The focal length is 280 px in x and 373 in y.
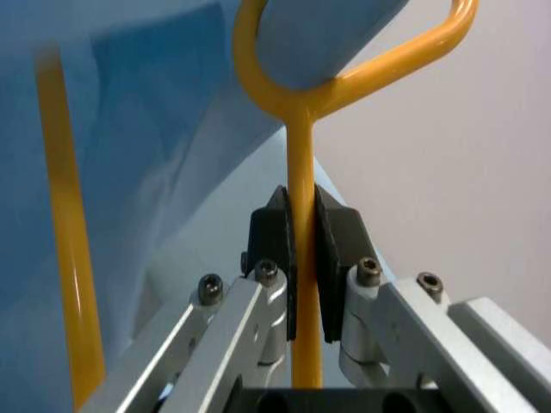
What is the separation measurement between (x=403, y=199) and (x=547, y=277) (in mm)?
286

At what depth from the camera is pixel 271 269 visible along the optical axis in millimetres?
90

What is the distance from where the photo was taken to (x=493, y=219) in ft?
1.883

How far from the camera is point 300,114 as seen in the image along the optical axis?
126 millimetres

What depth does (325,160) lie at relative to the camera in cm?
67.1

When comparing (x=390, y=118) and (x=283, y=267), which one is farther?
(x=390, y=118)

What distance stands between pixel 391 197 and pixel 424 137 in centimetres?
12.2

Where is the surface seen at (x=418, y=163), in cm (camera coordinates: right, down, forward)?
(32.3, -7.4, 61.6)

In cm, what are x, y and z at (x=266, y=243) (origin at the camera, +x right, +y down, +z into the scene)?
(-0.2, 1.0, 10.3)

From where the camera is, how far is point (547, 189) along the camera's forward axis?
1.810 feet

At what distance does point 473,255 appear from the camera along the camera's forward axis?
58.0cm

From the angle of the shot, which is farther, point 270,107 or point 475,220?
point 475,220

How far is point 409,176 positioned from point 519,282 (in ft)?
0.860

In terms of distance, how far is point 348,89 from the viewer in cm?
12.8

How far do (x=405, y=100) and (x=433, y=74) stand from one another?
6.9 centimetres

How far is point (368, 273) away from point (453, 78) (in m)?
0.662

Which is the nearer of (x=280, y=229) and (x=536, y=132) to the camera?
(x=280, y=229)

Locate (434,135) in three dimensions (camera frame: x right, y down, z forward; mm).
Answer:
(354, -119, 610)

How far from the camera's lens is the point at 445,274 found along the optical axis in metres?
0.592

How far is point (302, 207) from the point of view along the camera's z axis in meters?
0.121

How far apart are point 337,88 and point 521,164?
25.55 inches
